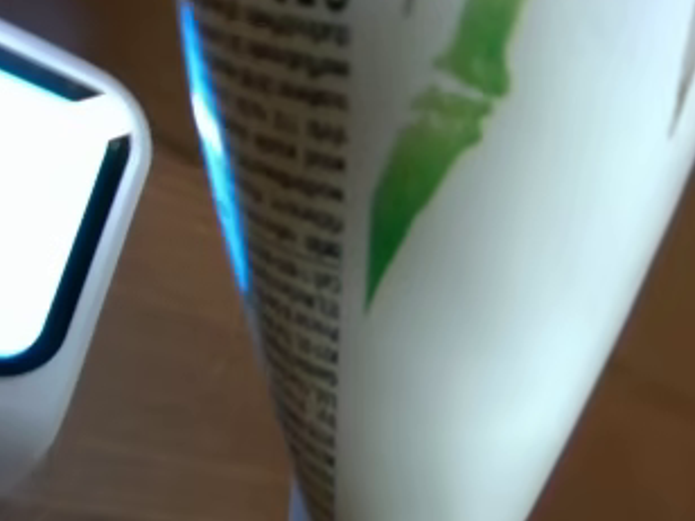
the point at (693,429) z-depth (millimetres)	513
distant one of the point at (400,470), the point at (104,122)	point at (104,122)
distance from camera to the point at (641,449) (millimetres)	467
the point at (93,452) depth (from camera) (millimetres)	271
